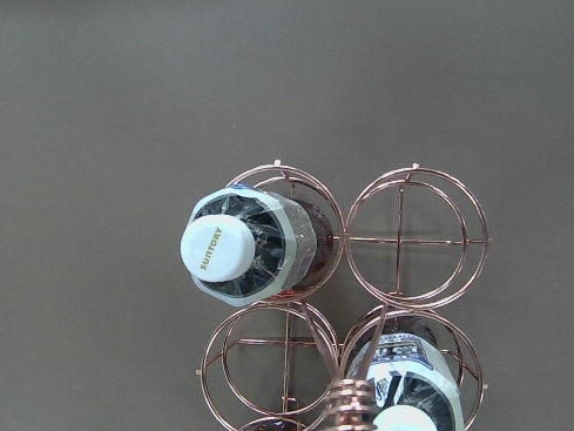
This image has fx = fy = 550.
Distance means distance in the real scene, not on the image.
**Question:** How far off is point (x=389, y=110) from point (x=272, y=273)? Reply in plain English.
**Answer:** Straight-line distance, point (x=272, y=273) to point (x=389, y=110): 223 mm.

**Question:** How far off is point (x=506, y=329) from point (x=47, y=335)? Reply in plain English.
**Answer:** Straight-line distance, point (x=47, y=335) to point (x=506, y=329): 382 mm.

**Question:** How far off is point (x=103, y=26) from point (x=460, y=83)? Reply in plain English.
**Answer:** Straight-line distance, point (x=460, y=83) to point (x=103, y=26): 303 mm.

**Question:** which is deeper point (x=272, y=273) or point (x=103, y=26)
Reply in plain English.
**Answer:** For point (x=272, y=273) versus point (x=103, y=26), the deeper object is point (x=103, y=26).

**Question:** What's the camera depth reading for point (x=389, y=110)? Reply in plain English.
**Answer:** Judging by eye, point (x=389, y=110) is 455 mm from the camera.

